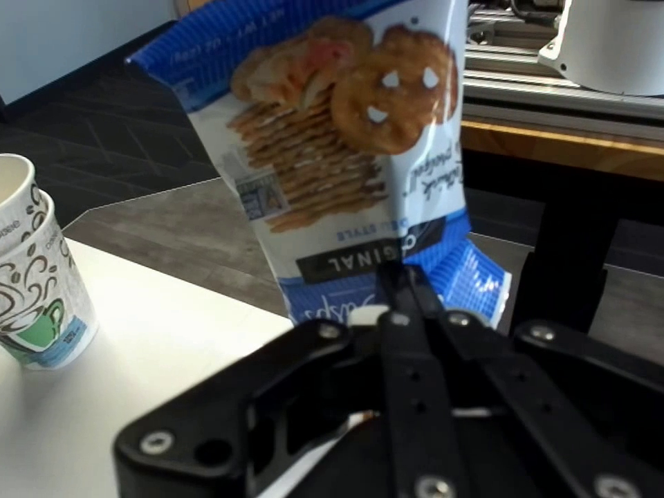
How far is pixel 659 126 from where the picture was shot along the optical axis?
537 mm

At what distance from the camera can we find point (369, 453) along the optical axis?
86 millimetres

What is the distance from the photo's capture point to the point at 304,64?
0.456 feet

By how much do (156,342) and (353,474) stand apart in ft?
1.121

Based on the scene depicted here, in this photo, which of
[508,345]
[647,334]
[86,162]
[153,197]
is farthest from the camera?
[86,162]

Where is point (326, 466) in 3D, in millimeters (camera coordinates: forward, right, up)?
(84, -1, -36)

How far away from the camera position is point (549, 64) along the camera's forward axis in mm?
615

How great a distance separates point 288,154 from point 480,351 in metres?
0.078

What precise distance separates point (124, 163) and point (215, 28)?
239.6cm

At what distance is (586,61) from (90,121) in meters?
2.721

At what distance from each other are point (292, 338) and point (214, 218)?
1873 millimetres

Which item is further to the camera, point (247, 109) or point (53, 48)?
point (53, 48)

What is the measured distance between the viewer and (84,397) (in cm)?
35.9

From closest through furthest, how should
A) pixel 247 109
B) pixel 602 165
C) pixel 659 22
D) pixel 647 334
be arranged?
1. pixel 247 109
2. pixel 659 22
3. pixel 602 165
4. pixel 647 334

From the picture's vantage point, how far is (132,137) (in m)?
2.513

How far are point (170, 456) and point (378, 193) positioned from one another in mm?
96

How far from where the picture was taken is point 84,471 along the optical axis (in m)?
0.078

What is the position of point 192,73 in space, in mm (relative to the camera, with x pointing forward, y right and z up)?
(140, -39, 49)

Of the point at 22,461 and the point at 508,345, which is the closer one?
the point at 508,345

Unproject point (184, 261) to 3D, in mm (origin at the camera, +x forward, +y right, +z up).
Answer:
(1756, -519, -45)

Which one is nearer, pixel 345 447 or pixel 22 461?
pixel 345 447

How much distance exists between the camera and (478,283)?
0.183 meters

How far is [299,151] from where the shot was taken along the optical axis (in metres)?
0.150
